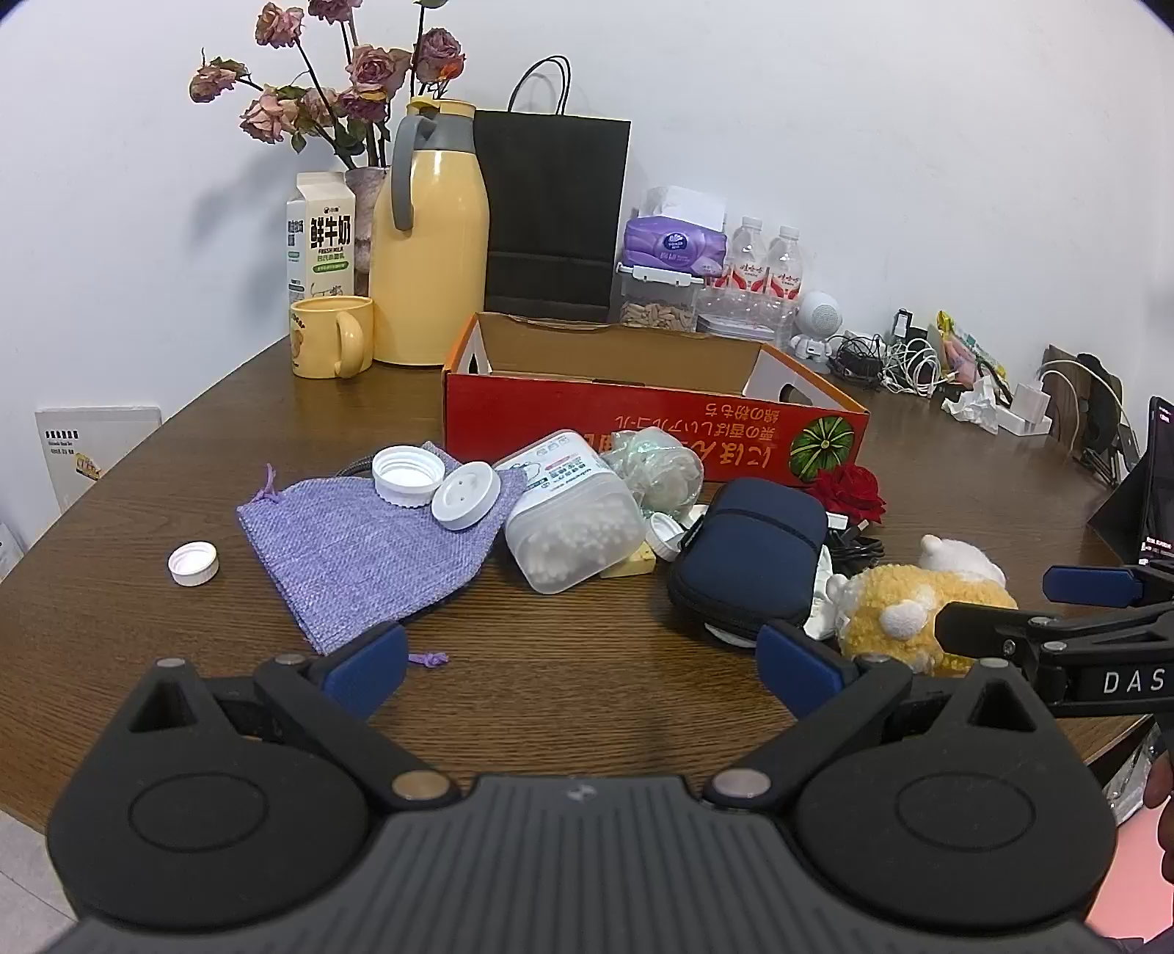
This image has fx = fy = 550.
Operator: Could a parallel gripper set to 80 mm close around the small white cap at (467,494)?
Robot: yes
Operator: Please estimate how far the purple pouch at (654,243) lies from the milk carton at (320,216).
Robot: 428 mm
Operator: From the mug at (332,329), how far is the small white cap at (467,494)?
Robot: 344 mm
